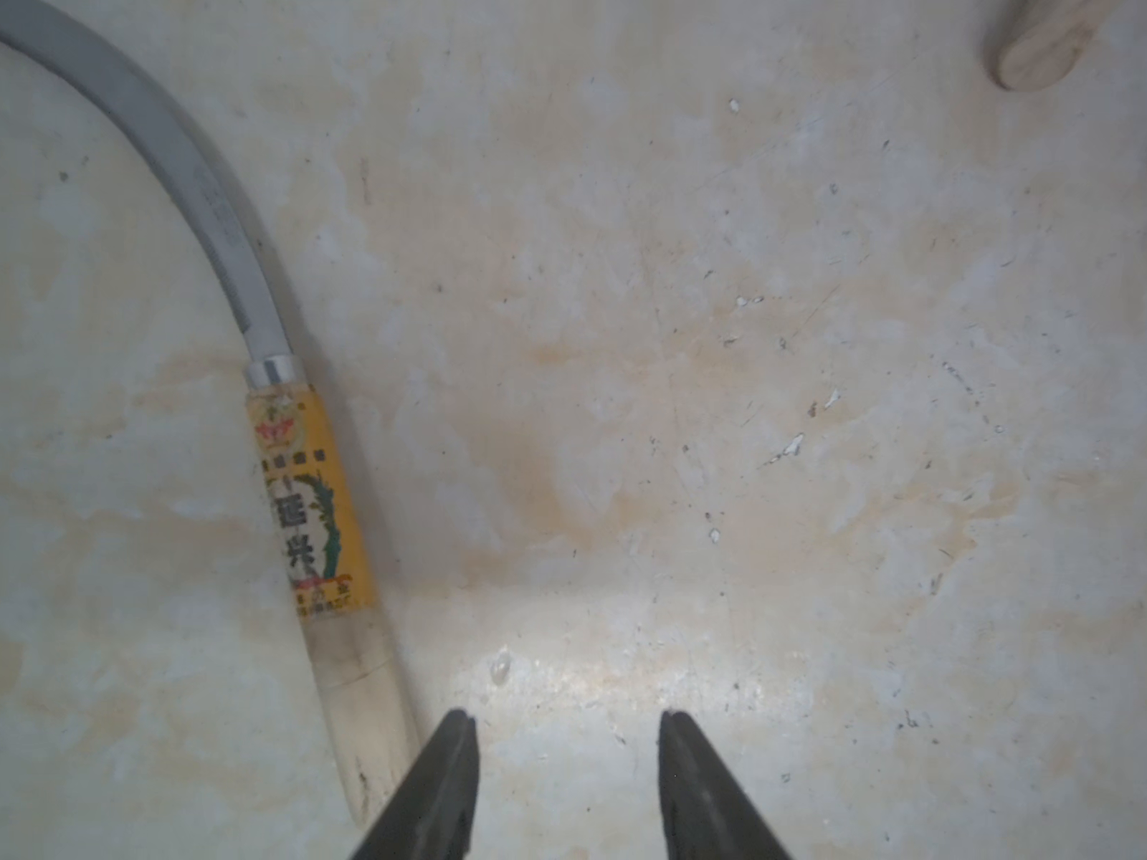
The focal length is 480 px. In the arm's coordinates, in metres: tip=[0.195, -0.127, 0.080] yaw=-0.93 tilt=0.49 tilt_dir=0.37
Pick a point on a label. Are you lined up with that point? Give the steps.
Label: at (300, 464)
Spot straight below the gripper: (526, 616)
Offset right in the picture ≈ -0.065 m
Offset up in the picture ≈ 0.048 m
Picture right, in the arm's axes = (cos(yaw), sin(yaw)) = (cos(-0.93), sin(-0.93)) = (0.598, -0.802)
Picture up, in the arm's axes = (-sin(yaw), cos(yaw)) = (0.802, 0.598)
Move = offset right · picture right + offset up · picture up = -0.065 · (0.598, -0.802) + 0.048 · (0.802, 0.598) = (0.000, 0.081) m
New position = tip + move = (0.195, -0.127) + (0.000, 0.081) = (0.195, -0.046) m
Distance to move = √(0.000² + 0.081²) = 0.081 m
Lined up (within 0.02 m)? 0.081 ≥ 0.02, so no
